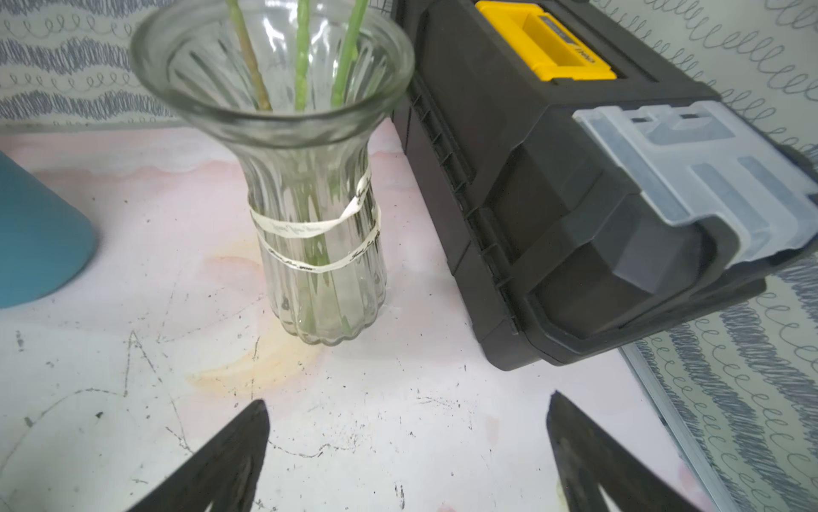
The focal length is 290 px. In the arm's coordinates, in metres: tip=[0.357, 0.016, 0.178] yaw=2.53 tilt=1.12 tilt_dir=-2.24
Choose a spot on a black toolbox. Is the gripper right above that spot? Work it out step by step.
Black toolbox: pixel (549, 230)
Going straight down, the gripper lands at: (378, 453)
Offset right in the picture ≈ 0.078 m
Offset up in the picture ≈ 0.085 m
Picture right, in the arm's axes = (cos(yaw), sin(yaw)) = (cos(2.53), sin(2.53)) = (-0.819, 0.574)
Picture up, in the arm's axes = (-sin(yaw), cos(yaw)) = (-0.574, -0.819)
Move = offset right × picture right + offset up × picture up = 0.078 × (-0.819, 0.574) + 0.085 × (-0.574, -0.819) = (-0.113, -0.025) m
Goal = tip + move = (0.357, 0.016) + (-0.113, -0.025) = (0.244, -0.009) m
Distance to move = √((-0.113)² + (-0.025)²) = 0.116 m
Lined up (within 0.02 m)? 0.116 ≥ 0.02, so no
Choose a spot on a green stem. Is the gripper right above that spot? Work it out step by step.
Green stem: pixel (302, 36)
Going straight down, the gripper lands at: (378, 453)
Offset right in the picture ≈ -0.058 m
Offset up in the picture ≈ 0.138 m
Picture right, in the arm's axes = (cos(yaw), sin(yaw)) = (cos(2.53), sin(2.53)) = (-0.819, 0.574)
Picture up, in the arm's axes = (-sin(yaw), cos(yaw)) = (-0.574, -0.819)
Move = offset right × picture right + offset up × picture up = -0.058 × (-0.819, 0.574) + 0.138 × (-0.574, -0.819) = (-0.032, -0.146) m
Goal = tip + move = (0.357, 0.016) + (-0.032, -0.146) = (0.325, -0.130) m
Distance to move = √((-0.032)² + (-0.146)²) = 0.149 m
Lined up (within 0.02 m)? 0.149 ≥ 0.02, so no
